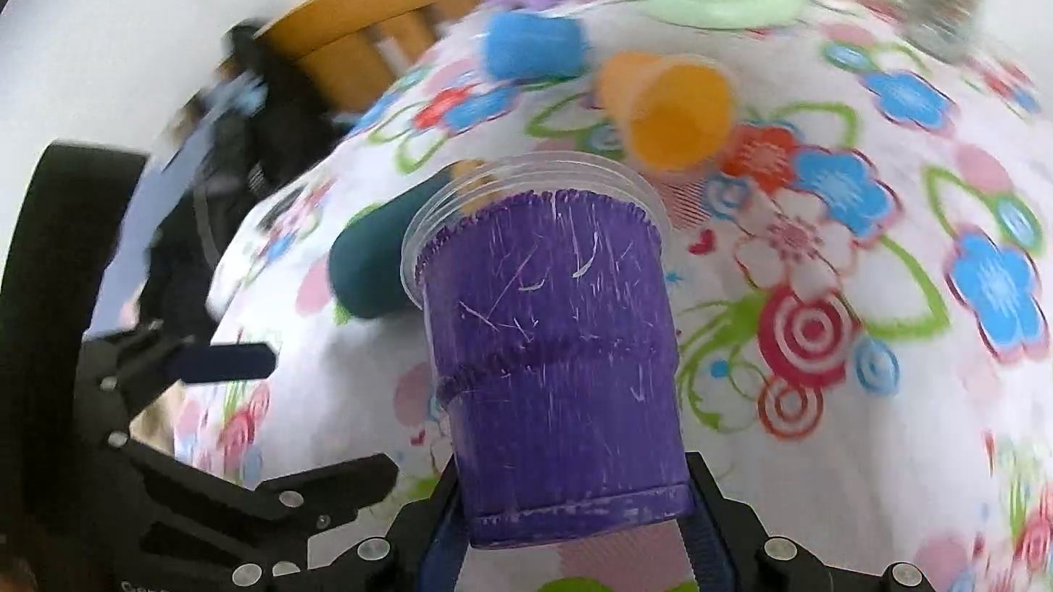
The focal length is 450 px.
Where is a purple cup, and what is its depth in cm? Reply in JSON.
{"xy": [533, 270], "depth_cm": 8.7}
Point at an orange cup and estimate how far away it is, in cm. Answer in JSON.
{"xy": [670, 106], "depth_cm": 22.4}
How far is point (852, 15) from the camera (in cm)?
28.7
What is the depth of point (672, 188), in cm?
24.4
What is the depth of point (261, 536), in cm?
8.8
